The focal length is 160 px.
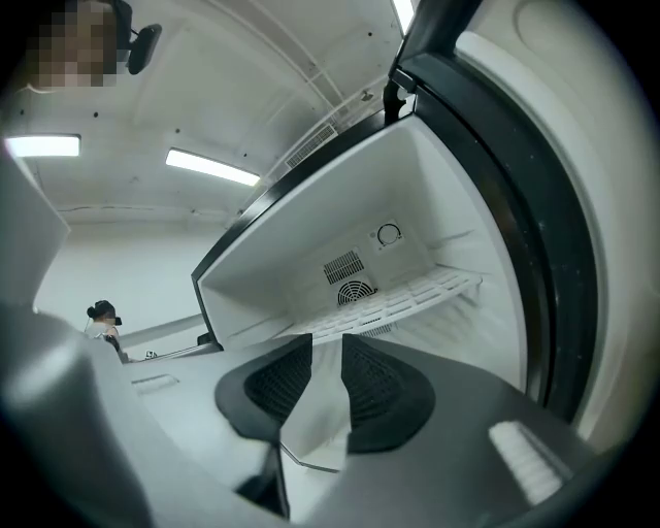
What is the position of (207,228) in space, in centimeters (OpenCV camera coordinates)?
(-243.0, -64.8, 265.2)

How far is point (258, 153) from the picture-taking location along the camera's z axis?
2.195 meters

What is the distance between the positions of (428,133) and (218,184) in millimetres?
3106

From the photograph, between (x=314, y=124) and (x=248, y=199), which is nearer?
(x=314, y=124)

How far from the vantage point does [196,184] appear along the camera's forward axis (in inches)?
75.28

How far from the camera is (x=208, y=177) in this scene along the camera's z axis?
196.5cm

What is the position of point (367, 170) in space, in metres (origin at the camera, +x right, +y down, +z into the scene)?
(0.042, -0.097, 0.151)

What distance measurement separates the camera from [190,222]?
235.8 cm

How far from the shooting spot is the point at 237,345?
9.21 inches

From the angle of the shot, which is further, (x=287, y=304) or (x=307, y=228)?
(x=287, y=304)

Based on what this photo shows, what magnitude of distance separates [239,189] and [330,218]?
3.118 meters

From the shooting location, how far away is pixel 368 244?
317 millimetres

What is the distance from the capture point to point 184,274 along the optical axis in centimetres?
202.8

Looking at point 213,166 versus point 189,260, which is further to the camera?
point 189,260

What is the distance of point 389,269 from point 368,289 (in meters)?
0.058

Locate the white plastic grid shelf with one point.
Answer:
(410,295)

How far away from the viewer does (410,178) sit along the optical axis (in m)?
0.172

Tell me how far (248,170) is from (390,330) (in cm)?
238.1
